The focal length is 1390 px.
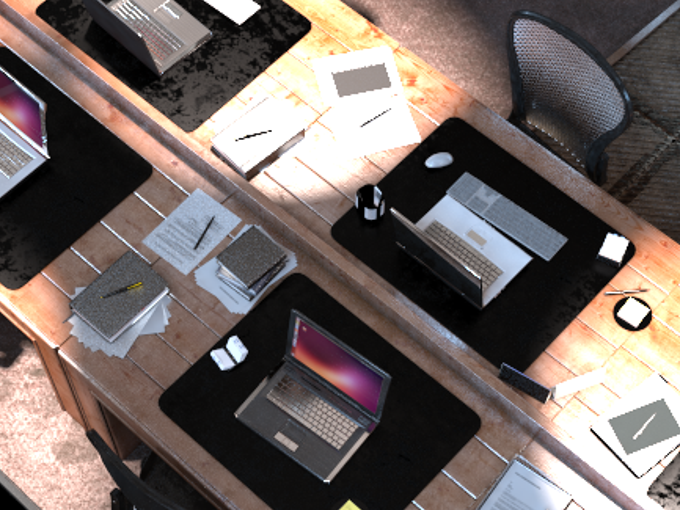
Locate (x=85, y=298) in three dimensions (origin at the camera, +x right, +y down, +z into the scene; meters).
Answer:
(-0.85, 0.15, 4.66)

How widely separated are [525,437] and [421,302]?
586 millimetres

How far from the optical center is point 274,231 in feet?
15.9

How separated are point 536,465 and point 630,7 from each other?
8.79ft

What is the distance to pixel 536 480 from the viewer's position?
4379 millimetres

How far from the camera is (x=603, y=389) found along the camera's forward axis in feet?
14.9

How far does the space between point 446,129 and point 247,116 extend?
0.72 m

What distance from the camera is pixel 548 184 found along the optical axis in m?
4.95

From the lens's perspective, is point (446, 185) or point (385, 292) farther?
point (446, 185)

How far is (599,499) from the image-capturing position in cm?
436

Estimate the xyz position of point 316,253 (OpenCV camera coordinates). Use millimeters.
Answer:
(-80, -4, 4741)

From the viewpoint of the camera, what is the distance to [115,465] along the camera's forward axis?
13.3 ft

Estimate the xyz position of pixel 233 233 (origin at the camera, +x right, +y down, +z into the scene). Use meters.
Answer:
(-0.37, -0.08, 4.85)

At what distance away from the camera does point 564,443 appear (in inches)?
172

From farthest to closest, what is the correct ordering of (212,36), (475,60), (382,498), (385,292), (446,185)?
(475,60) > (212,36) > (446,185) > (385,292) > (382,498)

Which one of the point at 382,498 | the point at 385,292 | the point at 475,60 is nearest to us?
the point at 382,498

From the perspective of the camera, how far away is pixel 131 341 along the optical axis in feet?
15.2

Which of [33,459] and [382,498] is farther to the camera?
[33,459]

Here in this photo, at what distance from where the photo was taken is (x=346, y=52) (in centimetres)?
525

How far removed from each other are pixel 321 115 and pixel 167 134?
57 cm

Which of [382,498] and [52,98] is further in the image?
[52,98]

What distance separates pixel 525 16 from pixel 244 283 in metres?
1.38

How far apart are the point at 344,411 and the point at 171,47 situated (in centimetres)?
161
